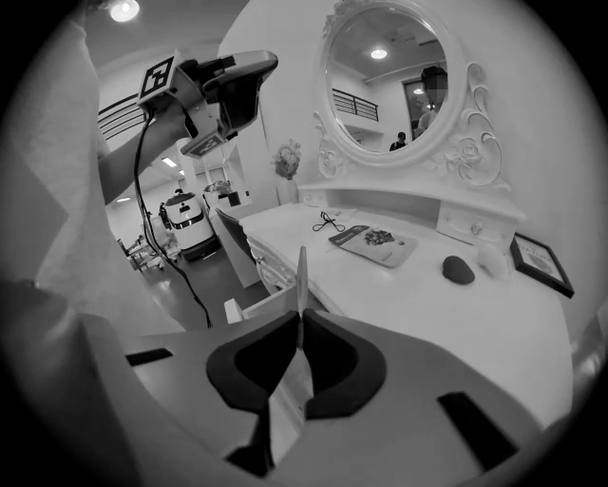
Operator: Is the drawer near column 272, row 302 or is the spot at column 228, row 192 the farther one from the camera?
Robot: The spot at column 228, row 192.
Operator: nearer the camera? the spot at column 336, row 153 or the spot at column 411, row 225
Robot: The spot at column 411, row 225.
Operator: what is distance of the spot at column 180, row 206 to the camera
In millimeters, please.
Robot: ~1833 millimeters.
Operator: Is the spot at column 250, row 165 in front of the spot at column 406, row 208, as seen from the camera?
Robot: No.
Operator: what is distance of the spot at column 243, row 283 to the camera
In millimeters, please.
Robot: ~1302 millimeters.
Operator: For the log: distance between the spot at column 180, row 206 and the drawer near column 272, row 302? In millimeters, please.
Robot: ~2547 millimeters.
